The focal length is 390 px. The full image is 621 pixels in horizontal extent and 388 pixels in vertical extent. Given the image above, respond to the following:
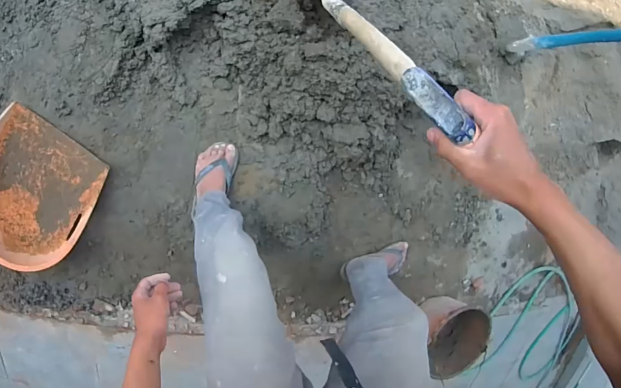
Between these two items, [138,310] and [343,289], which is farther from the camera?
[343,289]

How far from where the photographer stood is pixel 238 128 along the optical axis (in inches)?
42.77

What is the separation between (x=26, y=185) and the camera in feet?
3.056

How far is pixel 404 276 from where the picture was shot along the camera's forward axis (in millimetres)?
1347

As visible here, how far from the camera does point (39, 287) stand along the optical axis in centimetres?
102.0

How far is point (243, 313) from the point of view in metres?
0.559

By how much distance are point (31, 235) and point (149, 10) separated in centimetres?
74.0

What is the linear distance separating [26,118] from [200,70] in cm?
53.2

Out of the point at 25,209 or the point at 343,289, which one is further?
the point at 343,289

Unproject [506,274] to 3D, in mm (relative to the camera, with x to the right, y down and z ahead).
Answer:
(881, 361, 1560)

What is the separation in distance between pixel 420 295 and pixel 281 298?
1.750 ft

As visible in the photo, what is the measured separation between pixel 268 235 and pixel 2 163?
0.845m

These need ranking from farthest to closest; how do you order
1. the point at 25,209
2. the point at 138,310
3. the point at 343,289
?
the point at 343,289 > the point at 25,209 > the point at 138,310

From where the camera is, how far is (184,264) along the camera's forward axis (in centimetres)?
113.6

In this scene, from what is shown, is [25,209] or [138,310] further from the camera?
[25,209]

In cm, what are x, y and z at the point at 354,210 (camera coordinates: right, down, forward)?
(14.3, 5.2, 126.3)

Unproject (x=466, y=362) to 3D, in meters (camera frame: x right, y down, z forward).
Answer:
(0.614, 0.635, 1.309)

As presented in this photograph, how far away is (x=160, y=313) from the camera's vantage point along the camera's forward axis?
1.787 ft

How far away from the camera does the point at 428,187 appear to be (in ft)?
4.266

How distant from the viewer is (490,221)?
1416 mm

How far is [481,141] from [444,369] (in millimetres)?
1238

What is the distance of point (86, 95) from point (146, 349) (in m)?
0.771

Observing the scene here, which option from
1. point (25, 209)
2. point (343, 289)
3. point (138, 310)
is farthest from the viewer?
point (343, 289)
